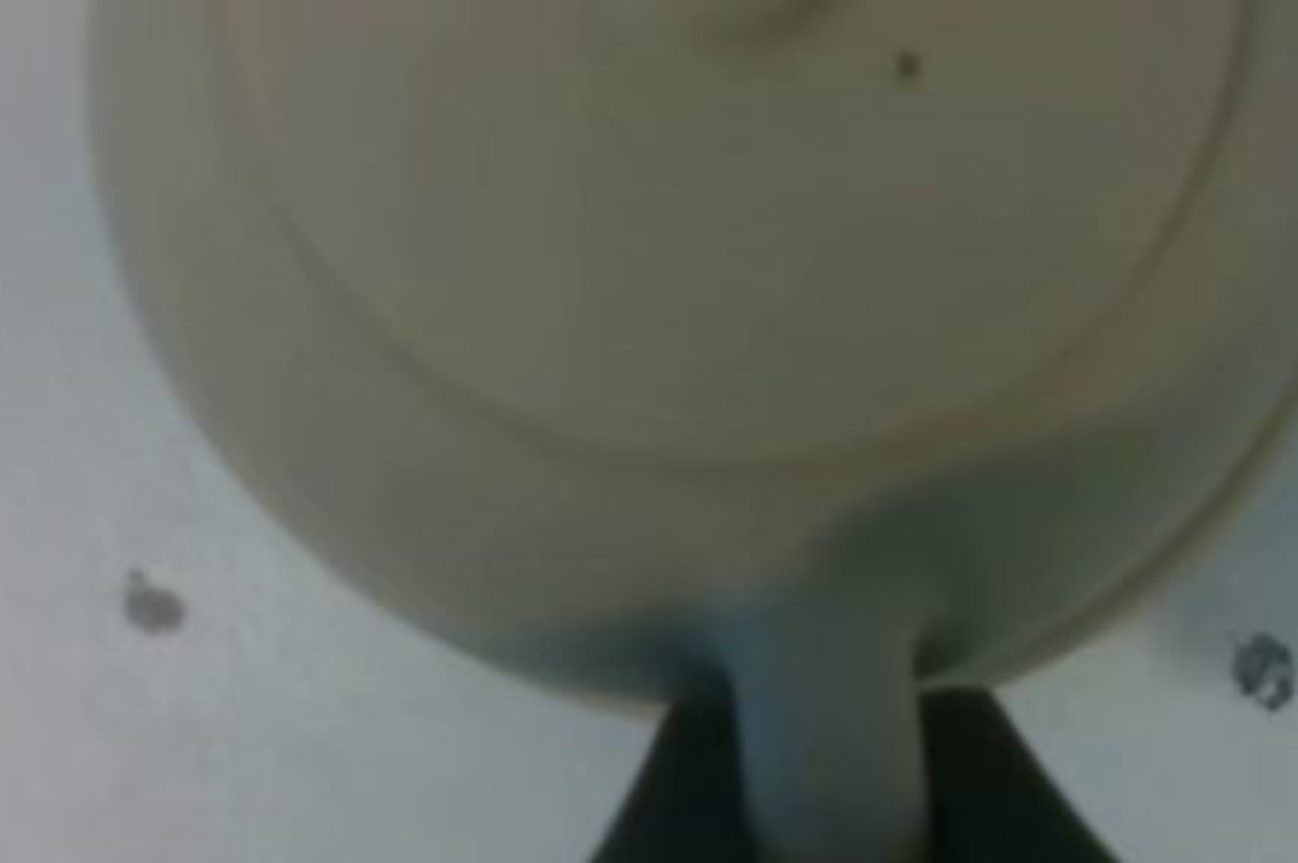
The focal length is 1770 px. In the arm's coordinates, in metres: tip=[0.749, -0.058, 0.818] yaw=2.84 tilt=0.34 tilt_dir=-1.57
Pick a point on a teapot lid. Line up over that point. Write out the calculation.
Teapot lid: at (669, 77)
Going straight down, the gripper lands at: (793, 770)
Error right in the picture: about -0.012 m
Error up in the picture: about 0.049 m
Picture right, in the arm's axes = (cos(yaw), sin(yaw)) = (cos(2.84), sin(2.84)) = (-0.955, 0.297)
Picture up, in the arm's axes = (-sin(yaw), cos(yaw)) = (-0.297, -0.955)
Move = error right * picture right + error up * picture up = -0.012 * (-0.955, 0.297) + 0.049 * (-0.297, -0.955) = (-0.003, -0.050) m
New position = tip + move = (0.749, -0.058) + (-0.003, -0.050) = (0.746, -0.108) m
Distance to move = sqrt((-0.003)^2 + (-0.050)^2) = 0.050 m
Lined up already (within 0.02 m)? 0.050 >= 0.02, so no
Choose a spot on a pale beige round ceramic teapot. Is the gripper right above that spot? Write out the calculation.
Pale beige round ceramic teapot: at (733, 106)
Going straight down, the gripper lands at: (793, 770)
Error right in the picture: about -0.007 m
Error up in the picture: about 0.046 m
Picture right, in the arm's axes = (cos(yaw), sin(yaw)) = (cos(2.84), sin(2.84)) = (-0.955, 0.297)
Picture up, in the arm's axes = (-sin(yaw), cos(yaw)) = (-0.297, -0.955)
Move = error right * picture right + error up * picture up = -0.007 * (-0.955, 0.297) + 0.046 * (-0.297, -0.955) = (-0.007, -0.046) m
New position = tip + move = (0.749, -0.058) + (-0.007, -0.046) = (0.742, -0.104) m
Distance to move = sqrt((-0.007)^2 + (-0.046)^2) = 0.047 m
Lined up (within 0.02 m)? 0.047 >= 0.02, so no
